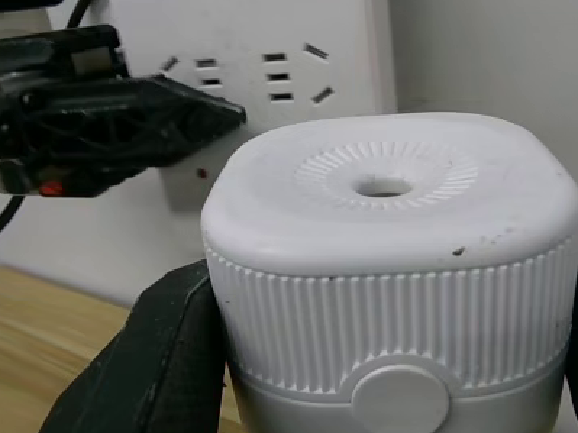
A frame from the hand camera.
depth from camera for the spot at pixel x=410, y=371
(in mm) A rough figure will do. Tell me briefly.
In this image, the depth of the spot at pixel x=410, y=371 is roughly 71 mm.

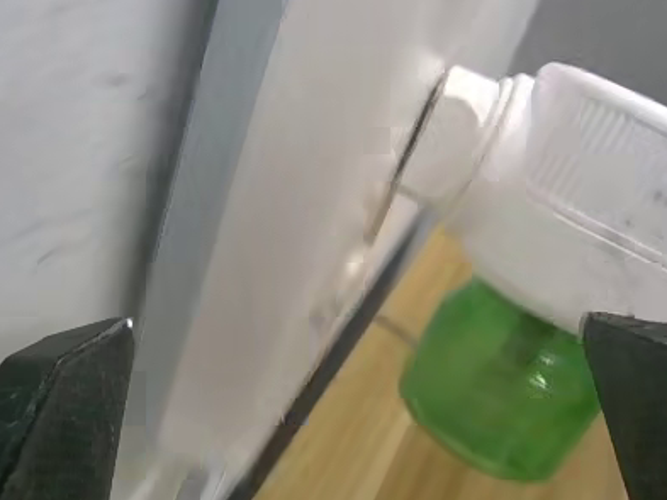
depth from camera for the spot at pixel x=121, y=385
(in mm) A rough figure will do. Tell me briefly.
In this image, the depth of the spot at pixel x=121, y=385 is roughly 84 mm.

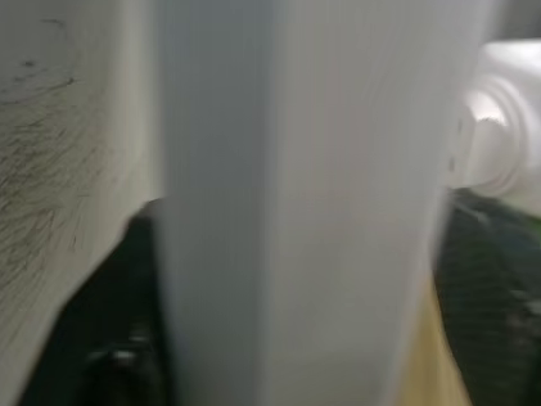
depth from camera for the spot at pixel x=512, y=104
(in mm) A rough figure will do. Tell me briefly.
In this image, the depth of the spot at pixel x=512, y=104 is roughly 118 mm.

